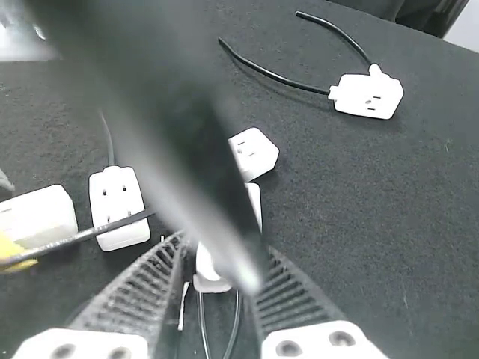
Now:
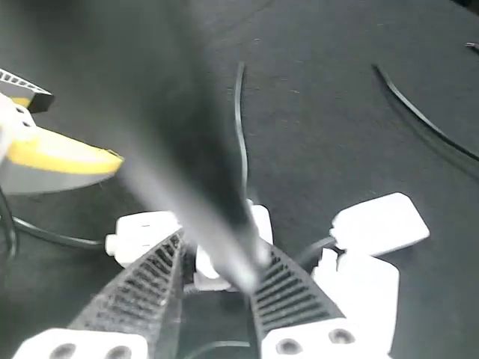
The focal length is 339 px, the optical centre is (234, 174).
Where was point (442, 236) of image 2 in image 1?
[299, 157]
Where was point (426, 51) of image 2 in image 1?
[262, 23]
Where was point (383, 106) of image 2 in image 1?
[233, 70]
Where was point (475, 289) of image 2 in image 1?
[334, 191]
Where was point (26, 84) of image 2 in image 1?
out of view
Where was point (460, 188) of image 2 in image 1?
[307, 118]
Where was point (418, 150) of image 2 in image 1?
[268, 97]
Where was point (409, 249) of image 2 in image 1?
[273, 174]
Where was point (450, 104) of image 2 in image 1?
[288, 58]
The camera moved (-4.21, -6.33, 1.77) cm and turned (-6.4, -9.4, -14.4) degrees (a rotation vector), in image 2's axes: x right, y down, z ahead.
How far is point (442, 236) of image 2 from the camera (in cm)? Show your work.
Match in image 1: (299, 157)
Lens distortion: small
Without the rotation = (299, 157) rotated by (6.4, 9.4, 14.4) degrees = (367, 142)
Disparity in y = 142 − 236 = -94 px
Pixels from centre = 142 − 174 = -32 px
Depth = (focal length × move down − pixels from centre × move ahead) / disparity = (339 × (-6.33) − (-32) × 1.77) / (-94) = (-2145.87 − (-56.64)) / (-94) = -2089.23 / (-94) = 22.2 cm
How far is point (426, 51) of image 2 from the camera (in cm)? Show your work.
Match in image 1: (262, 23)
Lens distortion: small
Without the rotation = (262, 23) rotated by (6.4, 9.4, 14.4) degrees = (368, -11)
Disparity in y = -11 − 51 = -62 px
Pixels from centre = -11 − 174 = -185 px
Depth = (focal length × move down − pixels from centre × move ahead) / disparity = (339 × (-6.33) − (-185) × 1.77) / (-62) = (-2145.87 − (-327.45)) / (-62) = -1818.42 / (-62) = 29.3 cm
